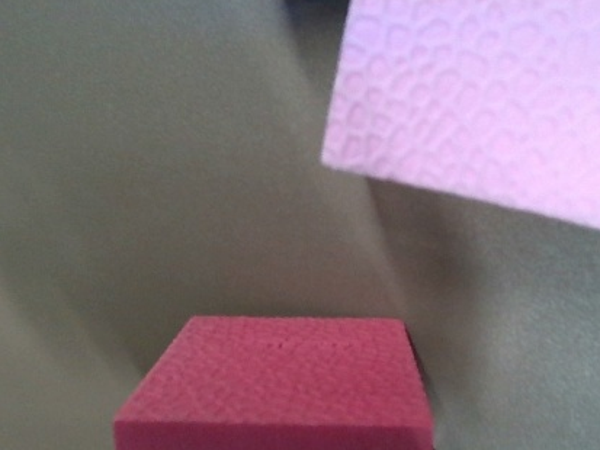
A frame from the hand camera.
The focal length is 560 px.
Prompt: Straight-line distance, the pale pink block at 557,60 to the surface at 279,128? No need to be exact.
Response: Roughly 0.09 m in a straight line.

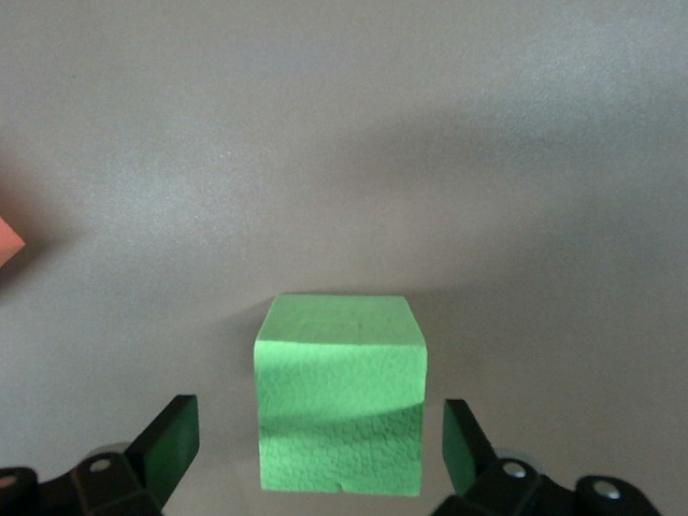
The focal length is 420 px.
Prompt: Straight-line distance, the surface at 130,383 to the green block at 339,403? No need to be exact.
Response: Roughly 0.13 m in a straight line.

